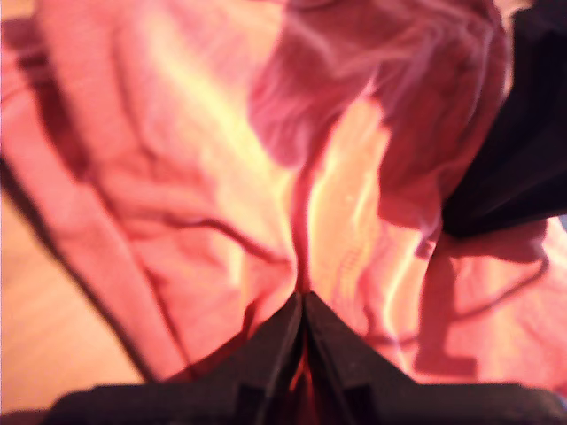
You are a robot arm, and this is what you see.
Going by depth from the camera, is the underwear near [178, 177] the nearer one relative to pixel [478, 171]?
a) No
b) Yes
b
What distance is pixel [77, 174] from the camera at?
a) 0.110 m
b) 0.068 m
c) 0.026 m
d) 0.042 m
a
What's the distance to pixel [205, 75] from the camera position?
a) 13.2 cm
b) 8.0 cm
a
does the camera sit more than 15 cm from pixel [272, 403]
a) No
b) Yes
a
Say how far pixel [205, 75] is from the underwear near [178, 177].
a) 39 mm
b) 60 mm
a
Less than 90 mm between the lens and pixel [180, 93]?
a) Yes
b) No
b
